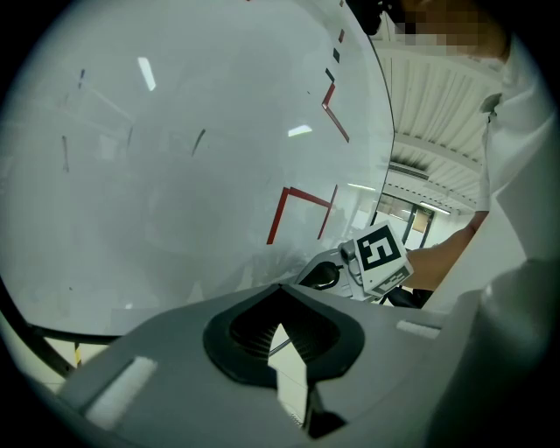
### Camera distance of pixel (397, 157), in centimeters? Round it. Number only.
217

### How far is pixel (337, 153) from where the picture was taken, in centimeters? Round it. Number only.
22

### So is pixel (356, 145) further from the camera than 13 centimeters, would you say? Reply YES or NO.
YES

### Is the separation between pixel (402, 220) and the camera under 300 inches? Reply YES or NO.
YES

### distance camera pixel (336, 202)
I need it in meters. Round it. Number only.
0.28

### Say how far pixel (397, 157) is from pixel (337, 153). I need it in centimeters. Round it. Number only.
340

